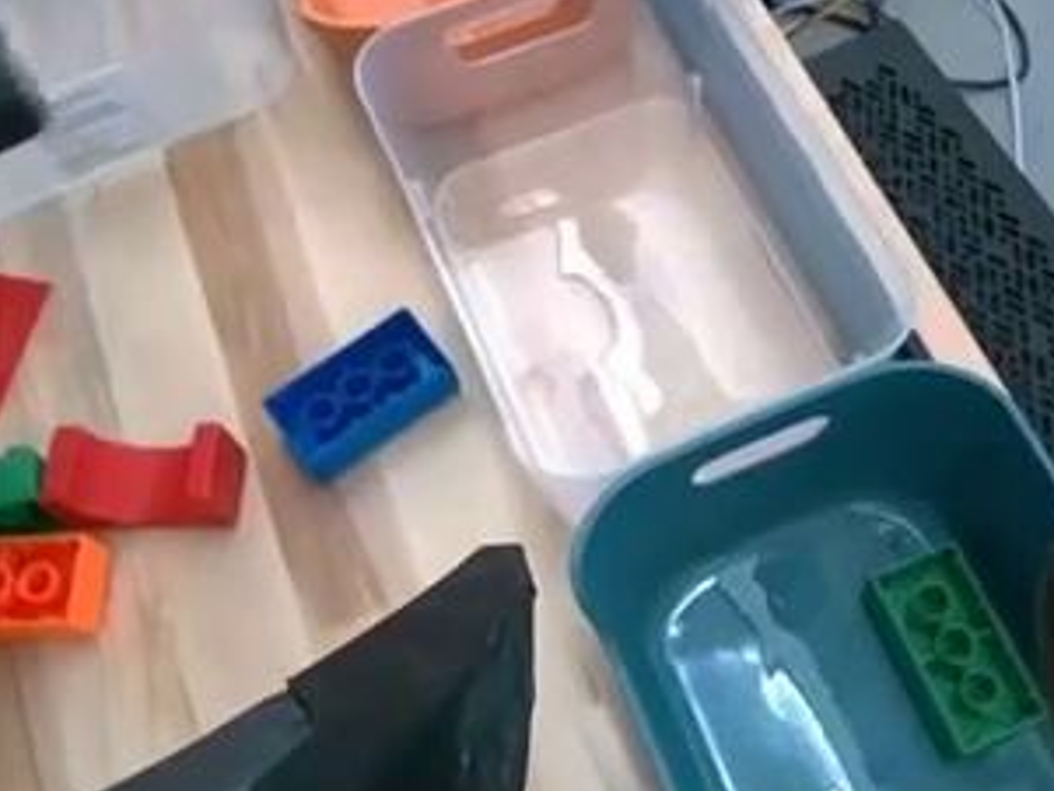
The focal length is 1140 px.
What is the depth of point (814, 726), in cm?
38.4
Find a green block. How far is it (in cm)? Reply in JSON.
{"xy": [940, 628], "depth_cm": 38.2}
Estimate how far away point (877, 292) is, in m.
0.426
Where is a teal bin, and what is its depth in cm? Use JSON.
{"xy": [877, 474], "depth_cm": 40.1}
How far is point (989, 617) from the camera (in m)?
0.378
